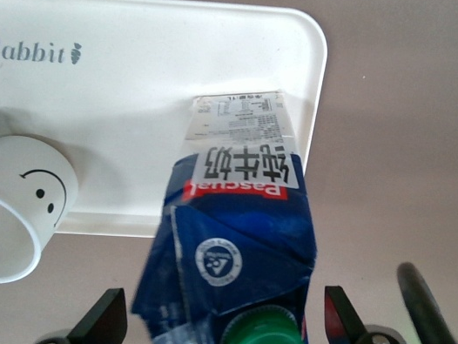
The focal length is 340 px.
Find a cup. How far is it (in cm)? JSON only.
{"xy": [22, 183], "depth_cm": 24.9}
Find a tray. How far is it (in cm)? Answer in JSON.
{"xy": [97, 76], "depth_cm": 27.3}
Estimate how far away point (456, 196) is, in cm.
34.4
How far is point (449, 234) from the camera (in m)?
0.37
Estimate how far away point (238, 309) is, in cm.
12.1
